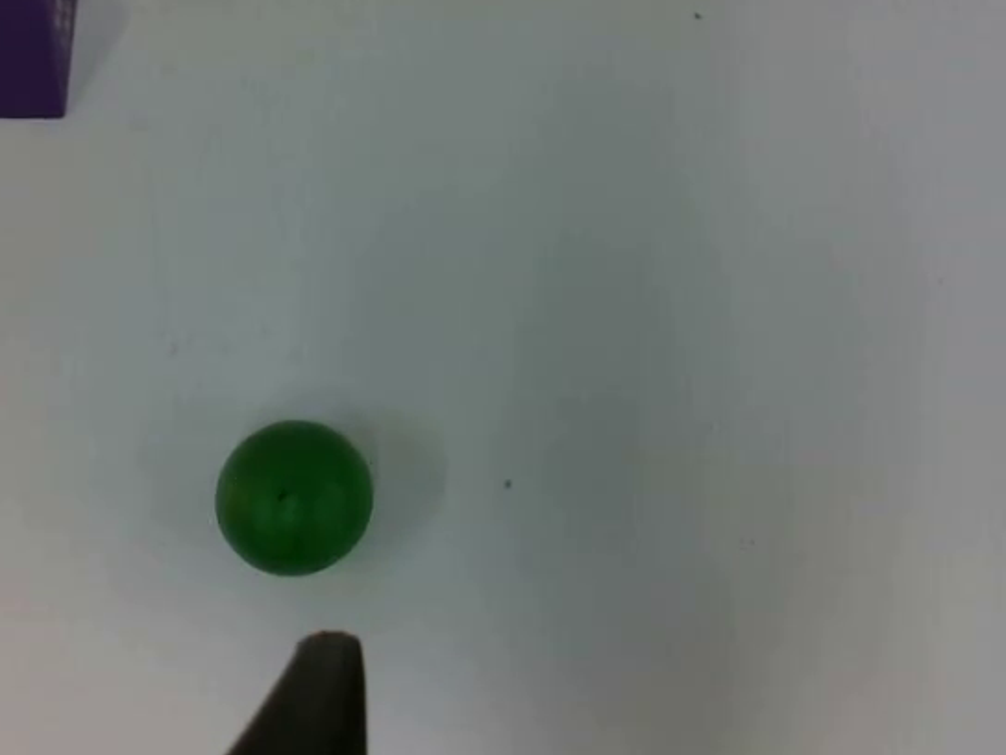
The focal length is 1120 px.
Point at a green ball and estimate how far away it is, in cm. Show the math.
Pixel: (293, 498)
Edges: (215, 498), (372, 498)
Size in the image = 372 - 215 = 157 px
Physical size ≈ 4.4 cm
Depth = focal length * physical size / size in the image = 1120 * 4.4 / 157 = 31.4 cm
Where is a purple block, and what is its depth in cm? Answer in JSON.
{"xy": [19, 37], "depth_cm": 36.0}
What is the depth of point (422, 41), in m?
0.380
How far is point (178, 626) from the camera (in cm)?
33.9
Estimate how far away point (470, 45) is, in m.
0.379
